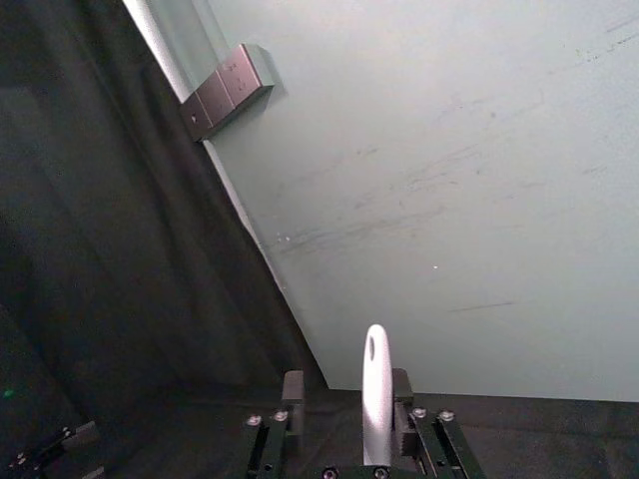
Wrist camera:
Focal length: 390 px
how far away is pixel (x=601, y=425) from the camera in this shot

roughly 0.303 m

Determine whether pixel (x=93, y=344) or pixel (x=546, y=50) is closer to the camera.

pixel (x=546, y=50)

How far from the camera would you say pixel (x=228, y=232) is?

roughly 0.946 m

